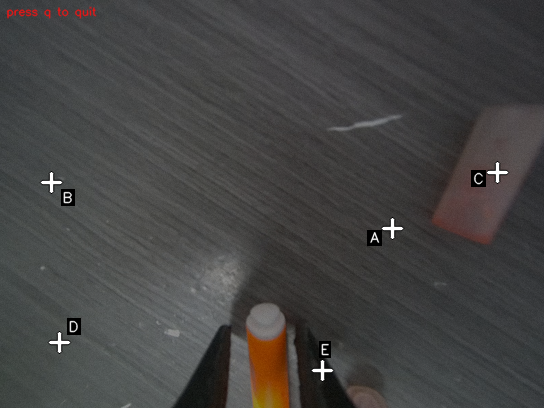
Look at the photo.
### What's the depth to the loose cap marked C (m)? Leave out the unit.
0.065

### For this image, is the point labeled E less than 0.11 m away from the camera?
yes

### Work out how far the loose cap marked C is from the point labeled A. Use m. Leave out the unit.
0.031

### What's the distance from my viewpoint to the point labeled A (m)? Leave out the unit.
0.084

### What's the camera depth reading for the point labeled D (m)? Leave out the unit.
0.118

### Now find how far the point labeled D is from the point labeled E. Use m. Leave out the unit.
0.139

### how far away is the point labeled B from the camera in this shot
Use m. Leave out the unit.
0.100

